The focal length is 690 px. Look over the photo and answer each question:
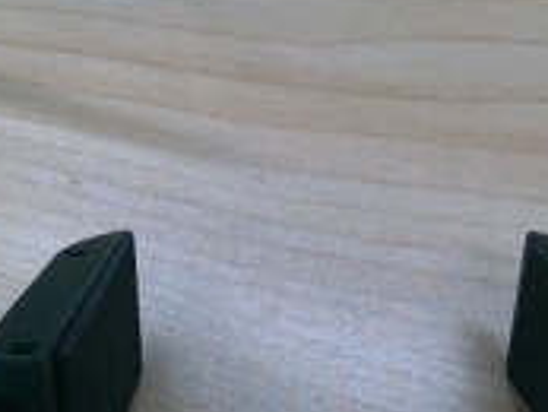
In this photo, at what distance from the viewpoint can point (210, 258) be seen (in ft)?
0.38

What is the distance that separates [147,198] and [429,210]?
0.162 ft

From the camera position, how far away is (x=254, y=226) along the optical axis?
0.12 meters

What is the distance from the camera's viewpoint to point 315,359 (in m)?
0.10

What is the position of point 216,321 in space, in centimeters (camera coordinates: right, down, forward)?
(-0.9, 1.8, 10.9)

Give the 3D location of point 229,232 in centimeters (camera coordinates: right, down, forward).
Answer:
(-0.8, 0.5, 11.8)

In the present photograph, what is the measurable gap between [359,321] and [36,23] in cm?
9.2

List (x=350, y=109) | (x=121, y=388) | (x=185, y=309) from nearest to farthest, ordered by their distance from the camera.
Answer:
(x=121, y=388)
(x=185, y=309)
(x=350, y=109)

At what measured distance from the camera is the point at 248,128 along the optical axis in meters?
0.13

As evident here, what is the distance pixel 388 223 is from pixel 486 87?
0.126 feet

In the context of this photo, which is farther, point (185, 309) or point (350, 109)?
point (350, 109)

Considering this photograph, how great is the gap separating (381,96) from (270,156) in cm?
2.6

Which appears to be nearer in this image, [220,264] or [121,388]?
[121,388]

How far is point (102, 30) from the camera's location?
0.14 m

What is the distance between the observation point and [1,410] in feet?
0.21

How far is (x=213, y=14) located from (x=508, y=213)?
0.239 ft

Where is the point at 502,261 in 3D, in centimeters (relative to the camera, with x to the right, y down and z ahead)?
(3.8, 0.9, 11.5)

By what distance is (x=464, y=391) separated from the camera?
10.2 cm

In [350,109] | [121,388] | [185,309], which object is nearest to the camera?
[121,388]

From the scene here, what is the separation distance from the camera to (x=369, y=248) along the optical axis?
11.6cm

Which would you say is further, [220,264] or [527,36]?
[527,36]

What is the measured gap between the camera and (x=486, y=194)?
12.2cm

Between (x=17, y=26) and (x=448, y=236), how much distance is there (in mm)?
97
